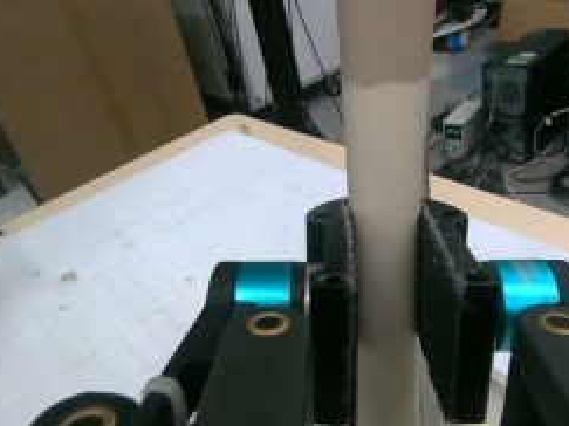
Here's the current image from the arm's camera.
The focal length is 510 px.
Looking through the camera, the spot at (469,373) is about 0.08 m away.
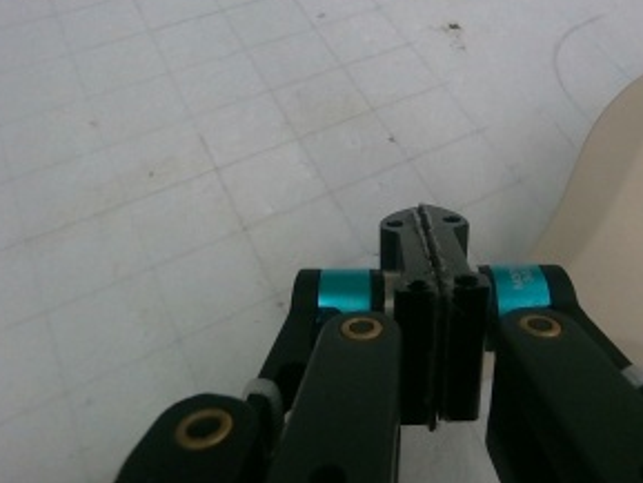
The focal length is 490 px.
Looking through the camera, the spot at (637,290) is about 0.08 m away.
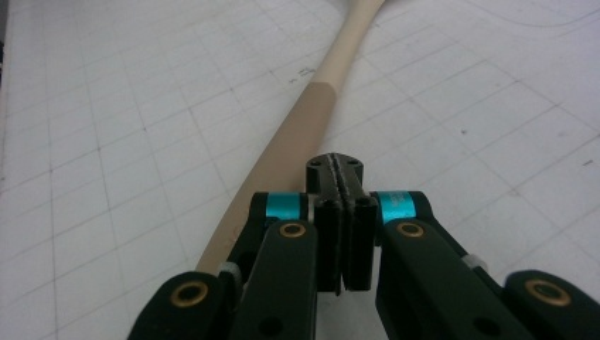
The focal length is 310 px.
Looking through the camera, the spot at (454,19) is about 0.18 m away.
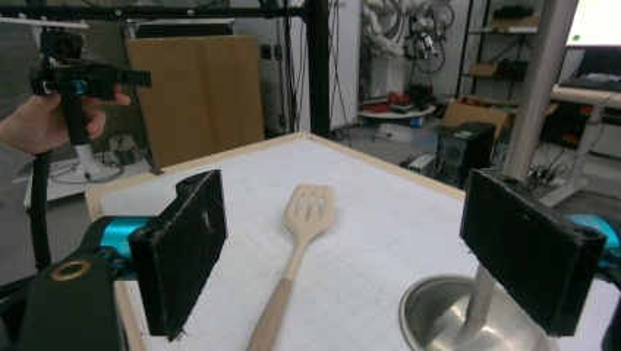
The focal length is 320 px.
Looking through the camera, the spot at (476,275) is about 0.30 m away.
